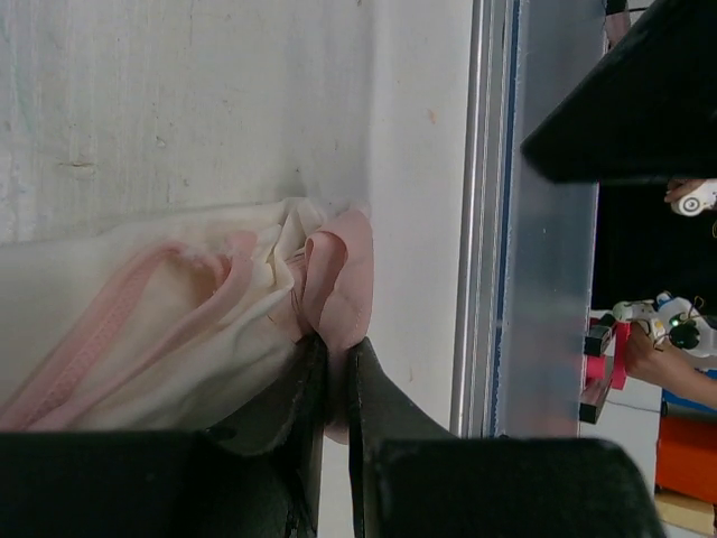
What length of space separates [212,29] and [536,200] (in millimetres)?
329

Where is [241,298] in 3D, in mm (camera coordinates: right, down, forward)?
(-33, 7, 115)

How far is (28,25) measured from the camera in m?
0.080

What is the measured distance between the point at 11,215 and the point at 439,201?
18.9 cm

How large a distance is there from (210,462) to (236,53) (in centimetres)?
11.3

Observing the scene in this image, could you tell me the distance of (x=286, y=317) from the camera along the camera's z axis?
0.129m

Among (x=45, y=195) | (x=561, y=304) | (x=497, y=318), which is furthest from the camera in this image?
(x=561, y=304)

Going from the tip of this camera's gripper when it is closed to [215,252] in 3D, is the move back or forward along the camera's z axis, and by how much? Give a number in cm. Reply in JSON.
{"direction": "back", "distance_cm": 3.8}

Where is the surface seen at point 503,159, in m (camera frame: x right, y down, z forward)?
(0.098, -0.080, 0.308)

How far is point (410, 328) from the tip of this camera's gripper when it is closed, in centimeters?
7.4

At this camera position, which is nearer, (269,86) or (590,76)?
(590,76)

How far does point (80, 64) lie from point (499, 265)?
10.71 inches

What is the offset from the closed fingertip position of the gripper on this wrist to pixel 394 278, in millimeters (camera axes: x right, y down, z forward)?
(21, -22, 51)

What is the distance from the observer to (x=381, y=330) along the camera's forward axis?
192 millimetres

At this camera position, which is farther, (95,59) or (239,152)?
(239,152)

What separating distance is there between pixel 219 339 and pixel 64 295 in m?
0.035

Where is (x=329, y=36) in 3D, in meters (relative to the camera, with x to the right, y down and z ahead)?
(-0.013, -0.083, 0.152)

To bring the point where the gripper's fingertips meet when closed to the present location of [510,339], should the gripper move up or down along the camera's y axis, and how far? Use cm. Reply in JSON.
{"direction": "down", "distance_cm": 2.8}

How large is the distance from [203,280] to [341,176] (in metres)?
0.073

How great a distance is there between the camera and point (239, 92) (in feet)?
0.398

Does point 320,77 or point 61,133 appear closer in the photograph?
point 61,133

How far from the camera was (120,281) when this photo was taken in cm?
9.3

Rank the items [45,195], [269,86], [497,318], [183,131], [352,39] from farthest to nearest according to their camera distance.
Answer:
1. [497,318]
2. [352,39]
3. [269,86]
4. [183,131]
5. [45,195]

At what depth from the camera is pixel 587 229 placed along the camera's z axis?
63.9 cm

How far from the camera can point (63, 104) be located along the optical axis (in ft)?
0.282

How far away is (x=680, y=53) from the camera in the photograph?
78mm

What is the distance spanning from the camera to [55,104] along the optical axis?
0.085m
